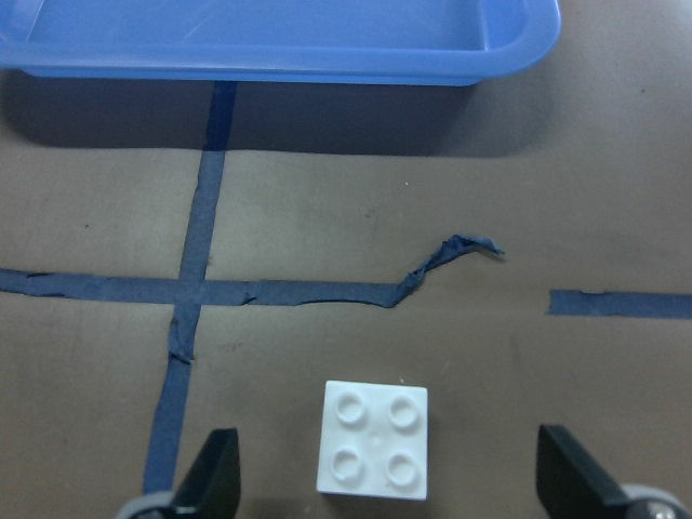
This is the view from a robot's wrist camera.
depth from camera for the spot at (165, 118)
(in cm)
approximately 22.3 centimetres
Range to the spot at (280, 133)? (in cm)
approximately 21.9 centimetres
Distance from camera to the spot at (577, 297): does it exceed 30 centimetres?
no
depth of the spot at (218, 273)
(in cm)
approximately 19.2 centimetres
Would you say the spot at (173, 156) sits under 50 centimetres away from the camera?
yes
